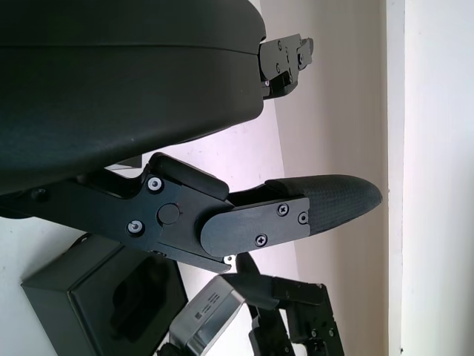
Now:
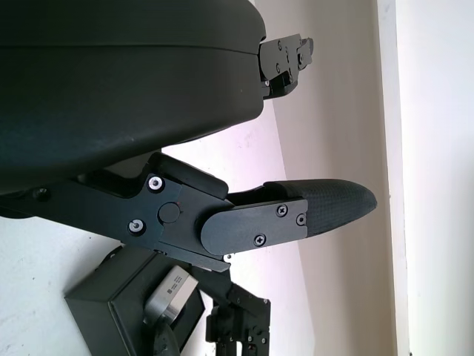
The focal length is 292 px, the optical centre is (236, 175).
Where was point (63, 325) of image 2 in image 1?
[20, 314]
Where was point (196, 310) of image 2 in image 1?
[173, 301]
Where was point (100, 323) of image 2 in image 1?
[60, 314]
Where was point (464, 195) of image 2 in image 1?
[466, 191]
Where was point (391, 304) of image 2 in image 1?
[384, 299]
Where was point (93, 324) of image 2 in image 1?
[53, 314]
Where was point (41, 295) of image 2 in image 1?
out of view
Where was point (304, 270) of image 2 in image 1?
[297, 261]
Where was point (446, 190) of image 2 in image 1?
[449, 186]
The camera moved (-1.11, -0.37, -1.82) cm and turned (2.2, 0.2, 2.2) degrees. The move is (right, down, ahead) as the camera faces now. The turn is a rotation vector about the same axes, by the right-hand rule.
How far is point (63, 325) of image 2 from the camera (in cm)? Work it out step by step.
Same point in image 1: (20, 314)
Lens distortion: small
Corrected for the turn = (20, 314) rotated by (-2.2, -0.2, -2.2) degrees = (20, 337)
Parallax in x = 20 - 63 = -43 px
Pixels from centre = 20 - 236 = -216 px
Depth = (focal length * move right - pixels from centre * move ahead) / parallax = (292 * (-1.11) - (-216) * (-1.82)) / (-43) = (-324.12 - 393.12) / (-43) = -717.24 / (-43) = 16.7 cm
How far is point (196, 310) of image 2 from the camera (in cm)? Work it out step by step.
Same point in image 1: (173, 301)
Lens distortion: small
Corrected for the turn = (173, 301) rotated by (-2.2, -0.2, -2.2) degrees = (176, 317)
Parallax in x = 176 - 196 = -20 px
Pixels from centre = 176 - 236 = -60 px
Depth = (focal length * move right - pixels from centre * move ahead) / parallax = (292 * (-1.11) - (-60) * (-1.82)) / (-20) = (-324.12 - 109.2) / (-20) = -433.32 / (-20) = 21.7 cm
